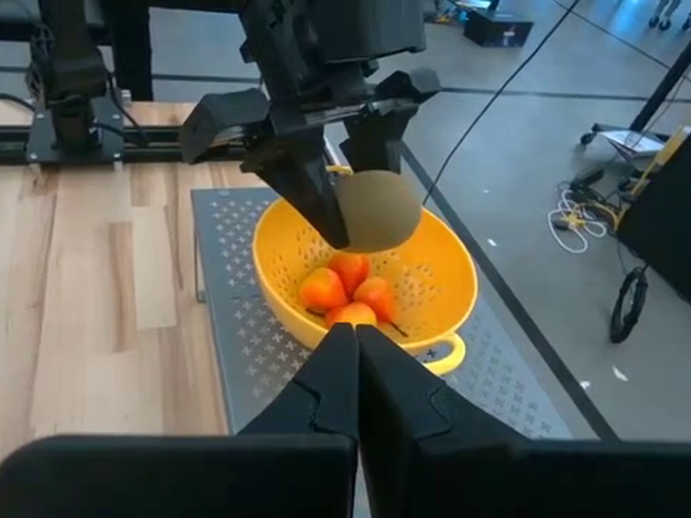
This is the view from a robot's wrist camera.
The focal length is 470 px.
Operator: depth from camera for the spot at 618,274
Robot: 221 cm
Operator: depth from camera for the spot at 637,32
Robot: 524 cm
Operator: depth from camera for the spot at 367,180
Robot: 28 cm
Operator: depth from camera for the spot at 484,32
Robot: 412 cm
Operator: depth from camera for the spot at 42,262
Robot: 52 cm
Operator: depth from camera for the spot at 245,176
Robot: 72 cm
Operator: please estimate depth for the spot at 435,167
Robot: 257 cm
